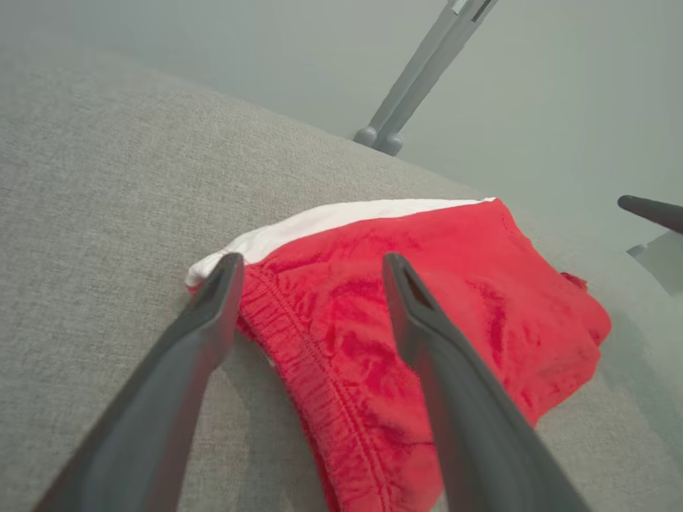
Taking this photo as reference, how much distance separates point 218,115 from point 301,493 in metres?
0.253

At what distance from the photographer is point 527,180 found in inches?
33.64

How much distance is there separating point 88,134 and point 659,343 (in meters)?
0.559

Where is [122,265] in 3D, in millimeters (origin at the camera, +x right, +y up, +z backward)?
(-102, -5, -151)

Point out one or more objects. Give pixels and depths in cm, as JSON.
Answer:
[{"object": "garment", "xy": [359, 318], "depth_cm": 16.2}]

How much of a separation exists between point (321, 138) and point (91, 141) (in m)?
0.193

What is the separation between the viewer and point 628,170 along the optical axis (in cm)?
86.4

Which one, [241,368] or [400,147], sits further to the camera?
[400,147]

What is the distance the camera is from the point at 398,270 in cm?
9.8

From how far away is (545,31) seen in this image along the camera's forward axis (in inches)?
22.86

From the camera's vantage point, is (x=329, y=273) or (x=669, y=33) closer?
(x=329, y=273)

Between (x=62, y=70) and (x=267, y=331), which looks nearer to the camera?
(x=267, y=331)

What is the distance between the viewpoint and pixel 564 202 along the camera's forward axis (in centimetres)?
93.0

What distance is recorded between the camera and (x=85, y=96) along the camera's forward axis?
0.663 feet

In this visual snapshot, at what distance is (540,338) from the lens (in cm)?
23.5

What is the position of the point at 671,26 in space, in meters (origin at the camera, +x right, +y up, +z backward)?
(0.560, 0.389, -0.597)

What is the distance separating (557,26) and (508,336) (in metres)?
0.606

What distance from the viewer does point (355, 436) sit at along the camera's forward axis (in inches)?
5.15
